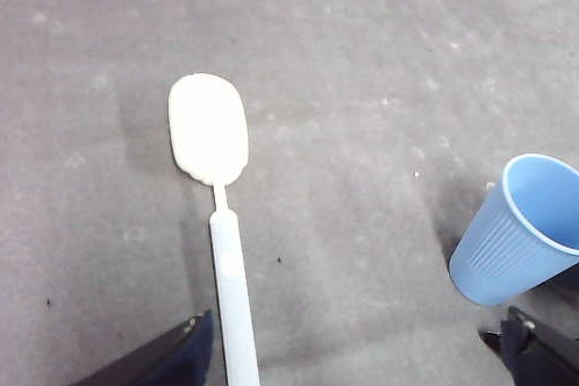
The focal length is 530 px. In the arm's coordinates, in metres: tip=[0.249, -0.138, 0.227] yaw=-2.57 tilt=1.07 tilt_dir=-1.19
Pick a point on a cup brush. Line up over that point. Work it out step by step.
Cup brush: at (228, 278)
Where the gripper would land: below the picture
Gap right in the picture ≈ -0.026 m
Gap up in the picture ≈ 0.127 m
Picture right, in the arm's axes = (cos(yaw), sin(yaw)) = (cos(-2.57), sin(-2.57)) = (-0.841, -0.541)
Picture up, in the arm's axes = (-sin(yaw), cos(yaw)) = (0.541, -0.841)
Move = gap right · picture right + gap up · picture up = -0.026 · (-0.841, -0.541) + 0.127 · (0.541, -0.841) = (0.091, -0.093) m
New position = tip + move = (0.249, -0.138) + (0.091, -0.093) = (0.340, -0.231) m
Distance to move = √(0.091² + (-0.093)²) = 0.130 m
Lined up before moving (within 0.02 m)? 0.130 ≥ 0.02, so no
